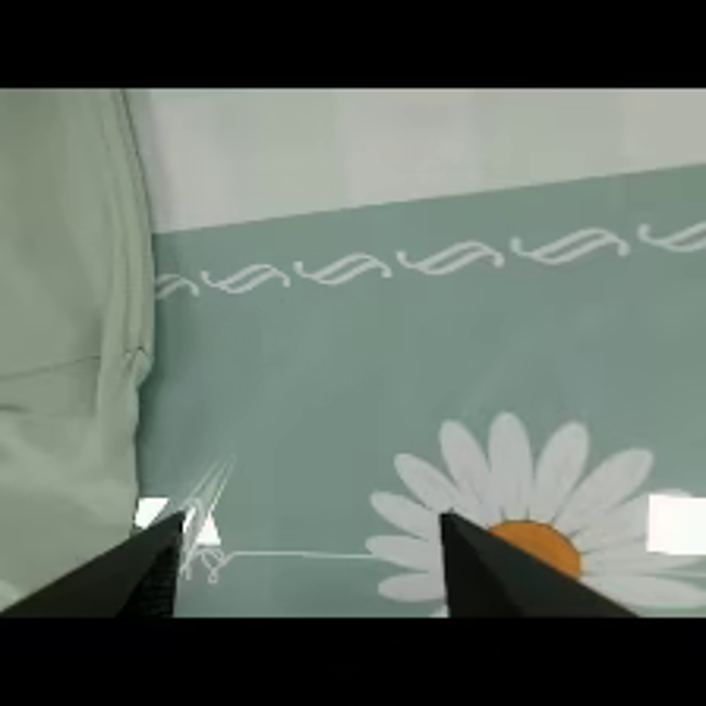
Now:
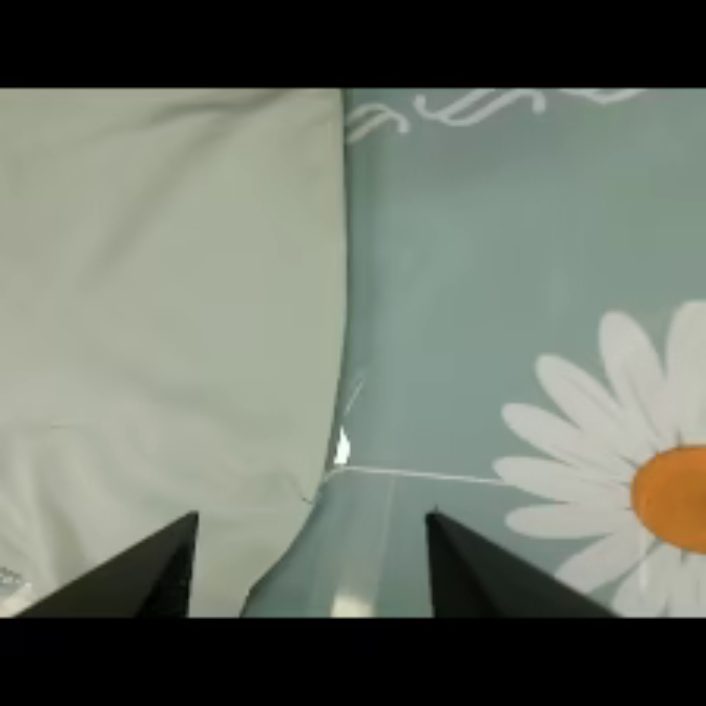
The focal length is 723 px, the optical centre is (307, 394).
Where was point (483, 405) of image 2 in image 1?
[356, 494]
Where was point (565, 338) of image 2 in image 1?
[416, 441]
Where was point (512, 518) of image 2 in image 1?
[384, 586]
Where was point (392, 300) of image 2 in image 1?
[280, 412]
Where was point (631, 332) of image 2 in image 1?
[463, 436]
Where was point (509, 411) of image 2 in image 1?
[375, 498]
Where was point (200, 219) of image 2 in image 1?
[113, 345]
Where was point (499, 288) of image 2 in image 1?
[364, 403]
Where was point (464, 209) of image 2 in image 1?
[335, 344]
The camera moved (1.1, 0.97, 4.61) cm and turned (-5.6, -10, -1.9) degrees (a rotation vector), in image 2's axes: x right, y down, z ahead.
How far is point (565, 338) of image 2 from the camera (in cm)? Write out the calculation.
Same point in image 1: (416, 441)
Lens distortion: small
With the camera's turn undone = (416, 441) rotated by (5.6, 10, 1.9) degrees = (549, 376)
Disparity in y = 376 - 338 = 38 px
Pixels from centre = 376 - 394 = -18 px
Depth = (focal length × move down - pixels from centre × move ahead) / disparity = (723 × 0.97 - (-18) × 4.61) / 38 = (701.31 - (-82.98)) / 38 = 784.29 / 38 = 20.6 cm
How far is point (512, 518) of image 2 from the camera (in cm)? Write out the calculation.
Same point in image 1: (384, 586)
Lens distortion: small
With the camera's turn undone = (384, 586) rotated by (5.6, 10, 1.9) degrees = (507, 522)
Disparity in x = 507 - 512 = -5 px, too small to triangulate
Depth by eye ≈ 24.1 cm
